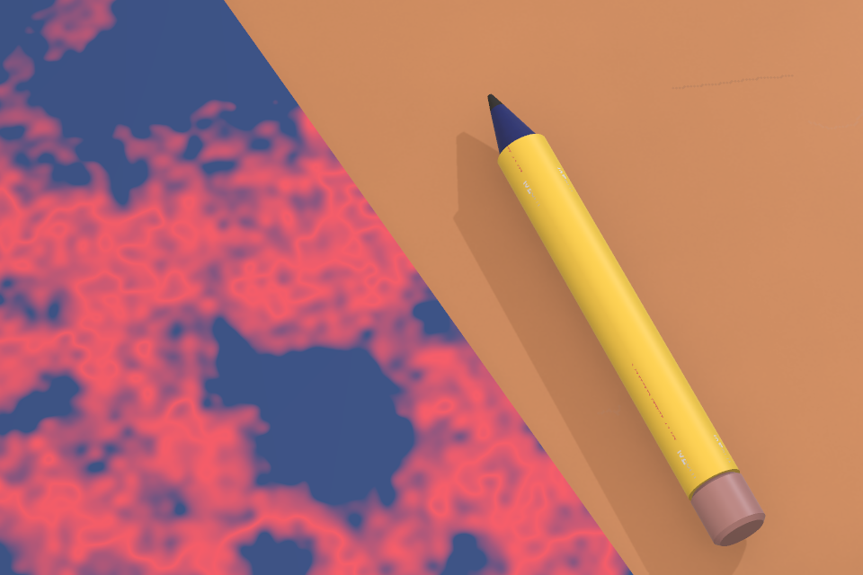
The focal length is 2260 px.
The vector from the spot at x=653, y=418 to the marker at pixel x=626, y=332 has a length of 2.0 cm.
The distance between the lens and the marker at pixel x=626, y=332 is 48.3 cm.
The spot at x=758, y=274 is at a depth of 50.3 cm.
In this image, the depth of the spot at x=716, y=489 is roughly 46.6 cm.
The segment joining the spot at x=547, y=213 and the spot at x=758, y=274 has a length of 4.9 cm.
